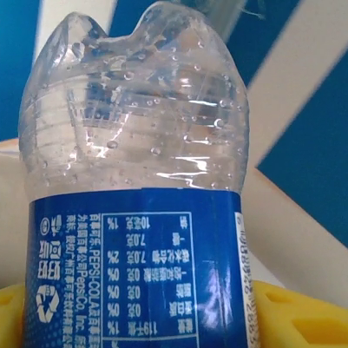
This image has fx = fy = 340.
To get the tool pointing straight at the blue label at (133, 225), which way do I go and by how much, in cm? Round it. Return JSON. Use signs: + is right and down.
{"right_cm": 0, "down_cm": -3}
